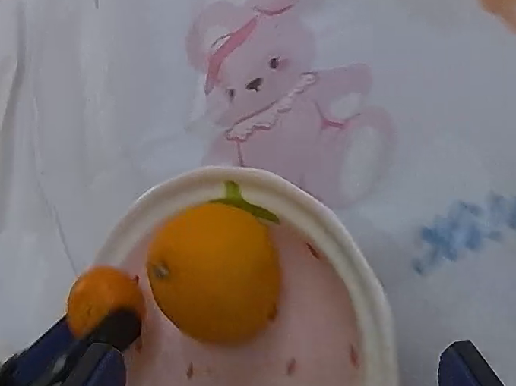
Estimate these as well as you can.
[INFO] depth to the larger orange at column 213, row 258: 7.3in
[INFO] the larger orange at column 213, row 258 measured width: 2.2in
